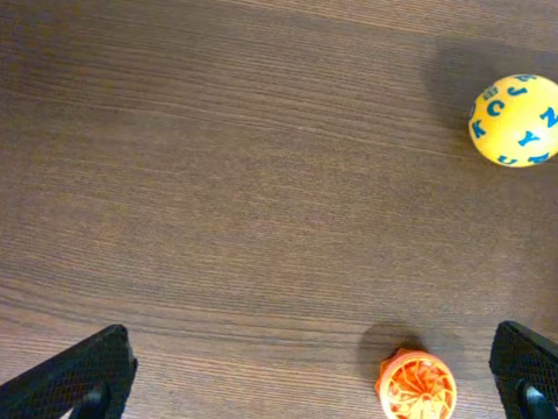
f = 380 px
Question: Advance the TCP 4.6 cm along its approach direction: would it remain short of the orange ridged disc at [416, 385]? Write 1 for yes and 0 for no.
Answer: 1

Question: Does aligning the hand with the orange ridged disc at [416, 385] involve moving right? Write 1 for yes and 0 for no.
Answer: 1

